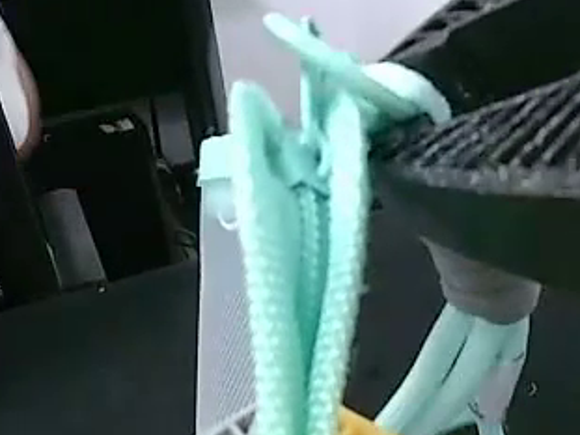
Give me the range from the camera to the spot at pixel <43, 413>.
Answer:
38.5 centimetres
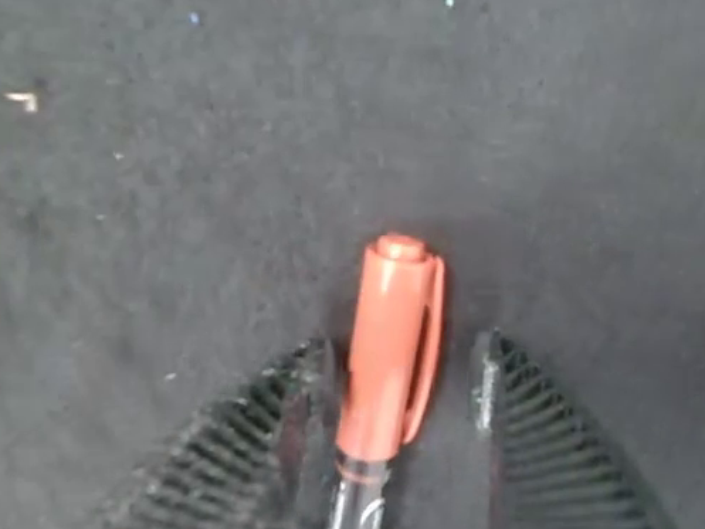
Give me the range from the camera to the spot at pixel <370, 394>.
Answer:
11.6 centimetres
